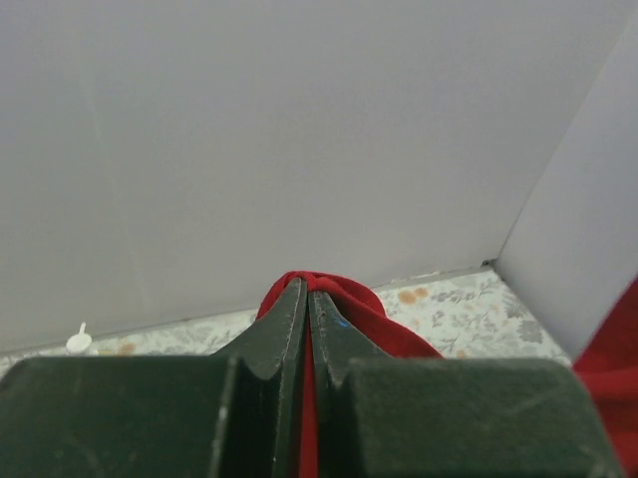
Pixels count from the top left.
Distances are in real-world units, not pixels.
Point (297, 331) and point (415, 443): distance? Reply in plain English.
Estimated: 6.7 cm.
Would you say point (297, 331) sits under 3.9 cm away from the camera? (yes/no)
No.
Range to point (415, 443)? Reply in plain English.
The depth is 3.0 cm.
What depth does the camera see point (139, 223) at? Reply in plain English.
62.2 cm.
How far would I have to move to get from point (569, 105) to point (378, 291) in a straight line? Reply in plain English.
My estimate is 51.5 cm.
